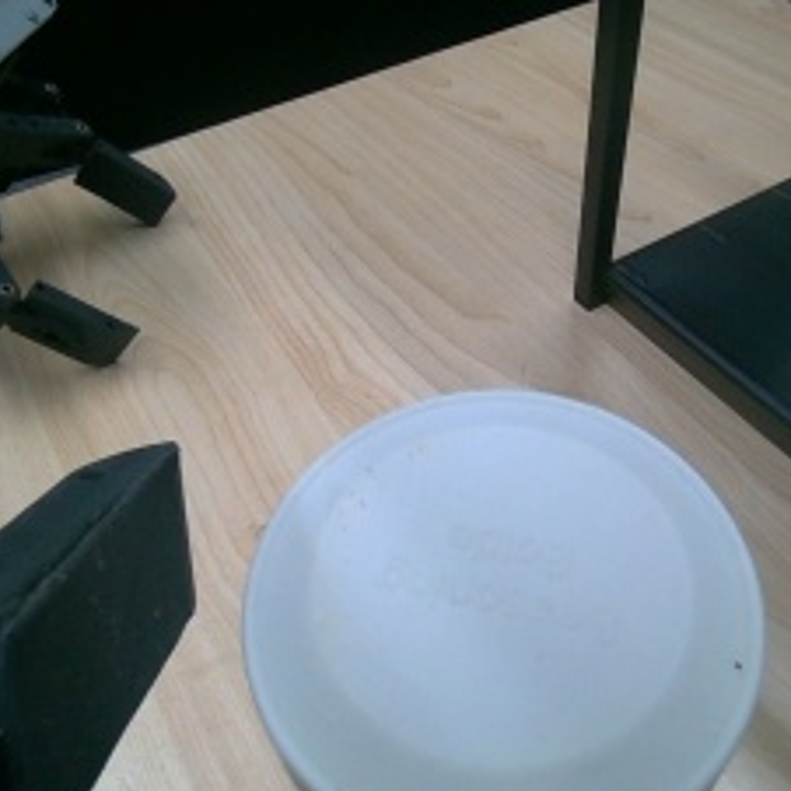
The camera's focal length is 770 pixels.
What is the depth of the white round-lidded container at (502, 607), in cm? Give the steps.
Physical span ~ 5.3 cm
Edges: (243, 614), (764, 614)
Apparent span = 764 - 243 = 521 px
Depth = focal length * physical span / apparent span = 770 * 5.3 / 521 = 7.8 cm
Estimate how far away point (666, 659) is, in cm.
7.3
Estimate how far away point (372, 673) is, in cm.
7.4
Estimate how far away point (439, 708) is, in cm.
7.2
